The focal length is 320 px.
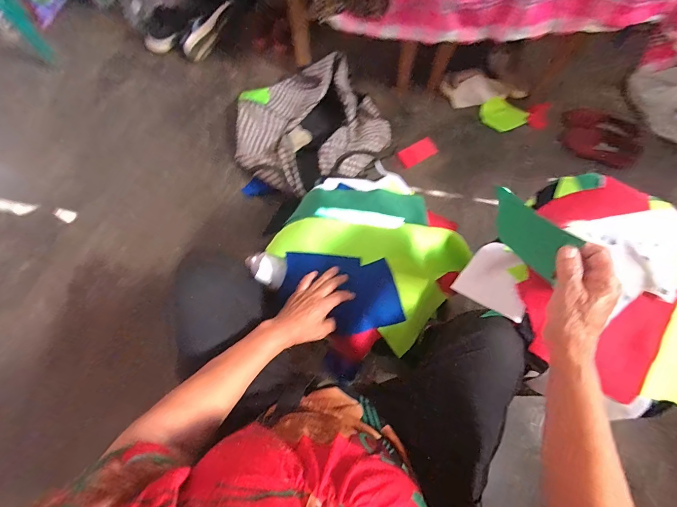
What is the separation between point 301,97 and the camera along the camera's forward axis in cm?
106.5

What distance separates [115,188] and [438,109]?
44.84 inches

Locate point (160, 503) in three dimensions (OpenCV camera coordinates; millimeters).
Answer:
(-124, 174, 224)

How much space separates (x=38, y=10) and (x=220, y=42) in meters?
0.589

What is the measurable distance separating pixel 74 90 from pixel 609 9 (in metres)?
1.609

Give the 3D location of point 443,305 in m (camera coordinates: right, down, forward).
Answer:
(0.209, 0.105, 0.642)

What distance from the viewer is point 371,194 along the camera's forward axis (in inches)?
26.10

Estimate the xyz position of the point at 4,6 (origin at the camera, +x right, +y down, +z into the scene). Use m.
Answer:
(-1.012, -0.750, 0.977)

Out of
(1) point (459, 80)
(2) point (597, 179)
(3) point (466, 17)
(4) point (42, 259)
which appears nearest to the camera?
(2) point (597, 179)

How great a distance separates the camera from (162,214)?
1.040 meters

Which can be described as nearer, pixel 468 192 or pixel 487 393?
pixel 487 393

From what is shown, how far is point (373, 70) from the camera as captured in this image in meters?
1.095

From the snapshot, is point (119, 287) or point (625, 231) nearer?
point (625, 231)

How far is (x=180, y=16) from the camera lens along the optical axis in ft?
3.710

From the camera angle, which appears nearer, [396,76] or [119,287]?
[119,287]

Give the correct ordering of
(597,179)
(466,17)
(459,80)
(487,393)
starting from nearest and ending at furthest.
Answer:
(487,393)
(597,179)
(466,17)
(459,80)

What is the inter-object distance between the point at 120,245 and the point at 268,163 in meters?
0.528

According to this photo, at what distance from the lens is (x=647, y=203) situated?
51.4cm

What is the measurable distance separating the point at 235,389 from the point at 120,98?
1.237 meters

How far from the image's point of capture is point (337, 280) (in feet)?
1.925

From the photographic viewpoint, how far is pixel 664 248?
1.603 feet

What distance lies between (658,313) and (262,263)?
2.143ft

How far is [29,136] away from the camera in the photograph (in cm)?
113.7
